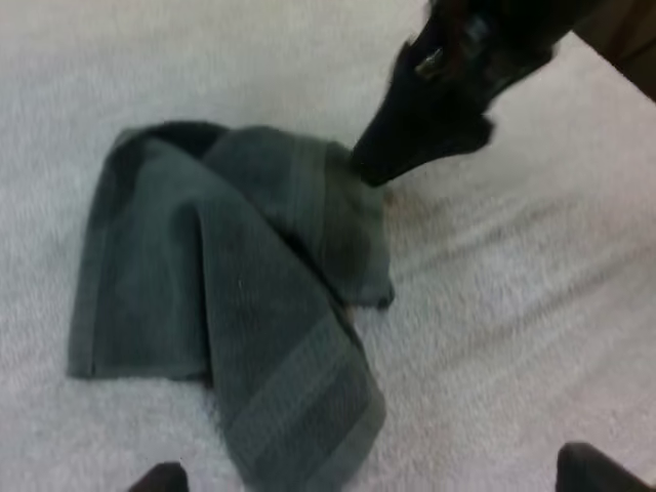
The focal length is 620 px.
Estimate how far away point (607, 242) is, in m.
0.53
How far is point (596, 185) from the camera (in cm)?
57.1
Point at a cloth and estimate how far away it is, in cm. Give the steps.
Location: (195, 289)
Opposite edges: (77, 296), (344, 314)
Size in pixels = √((344 − 77)² + (314 − 296)²) = 268 px
True size ≈ 16.9 cm
Depth = focal length × true size / size in pixels = 620 × 16.9 / 268 = 39.1 cm
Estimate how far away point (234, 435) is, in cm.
35.5
